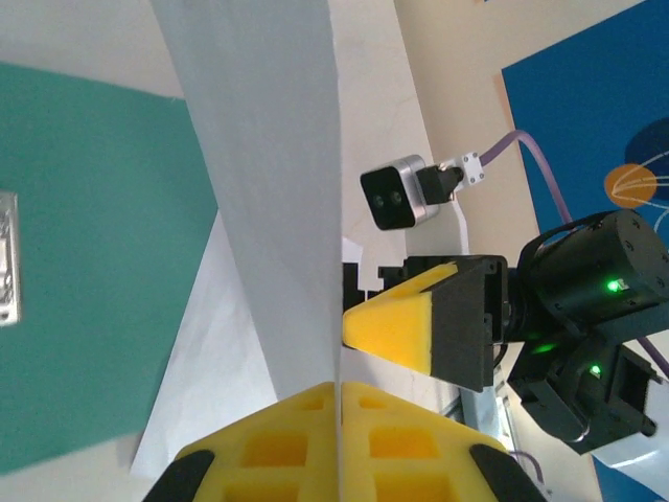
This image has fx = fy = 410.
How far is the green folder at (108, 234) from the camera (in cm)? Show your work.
Actual span: about 30.7 cm
Endpoints: (108, 85), (108, 438)
Span in the image = 438 - 85 = 353 px
Depth = focal length * actual span / span in the image = 410 * 30.7 / 353 = 35.7 cm
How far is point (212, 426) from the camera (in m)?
0.39
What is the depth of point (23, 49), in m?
0.33
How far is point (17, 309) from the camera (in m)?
0.30
